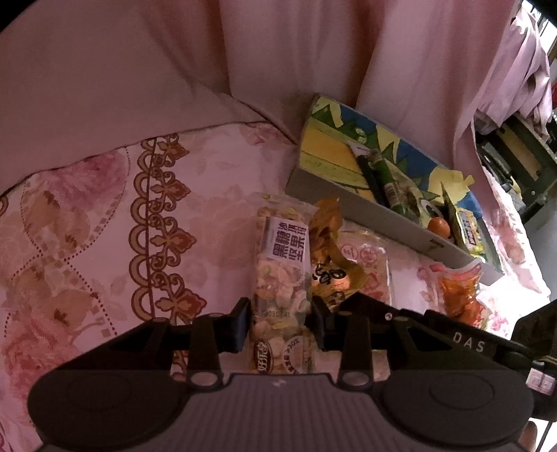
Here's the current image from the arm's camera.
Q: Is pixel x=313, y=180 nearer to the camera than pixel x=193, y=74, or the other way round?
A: pixel x=313, y=180
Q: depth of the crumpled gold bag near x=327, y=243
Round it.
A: approx. 18 centimetres
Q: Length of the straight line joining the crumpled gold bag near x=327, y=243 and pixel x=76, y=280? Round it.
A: approx. 18 centimetres
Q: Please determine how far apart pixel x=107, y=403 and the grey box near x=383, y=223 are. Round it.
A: approx. 27 centimetres
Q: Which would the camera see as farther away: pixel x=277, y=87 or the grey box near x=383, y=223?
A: pixel x=277, y=87
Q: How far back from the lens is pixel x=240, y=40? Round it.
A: approx. 25 centimetres
